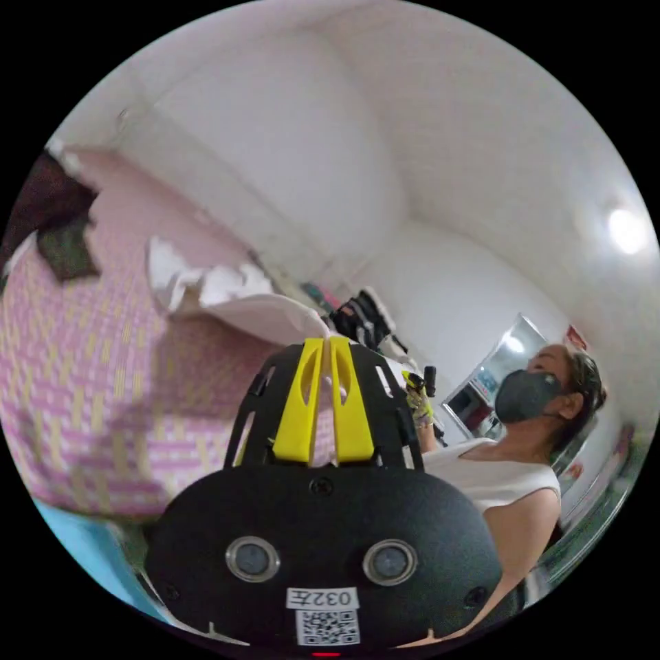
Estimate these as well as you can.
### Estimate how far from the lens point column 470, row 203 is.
161.0 centimetres.

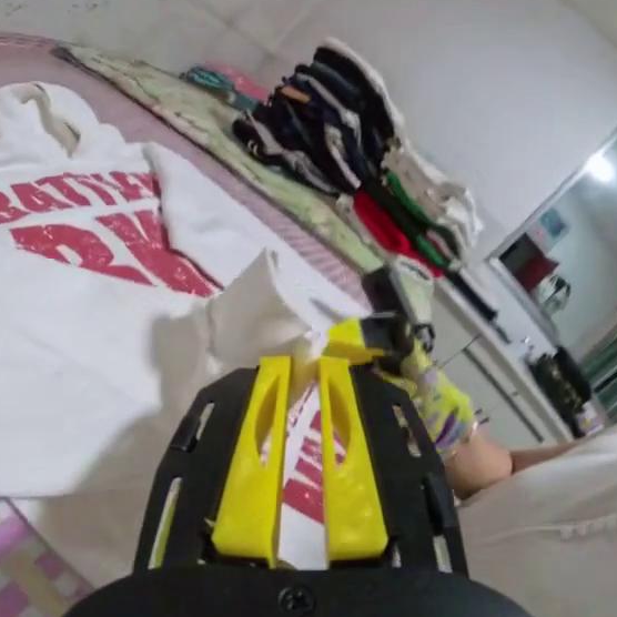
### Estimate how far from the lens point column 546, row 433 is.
161.8 centimetres.

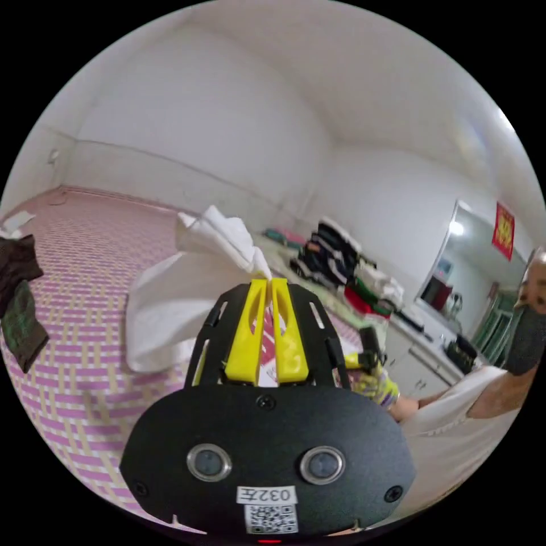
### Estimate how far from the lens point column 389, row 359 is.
135.7 centimetres.

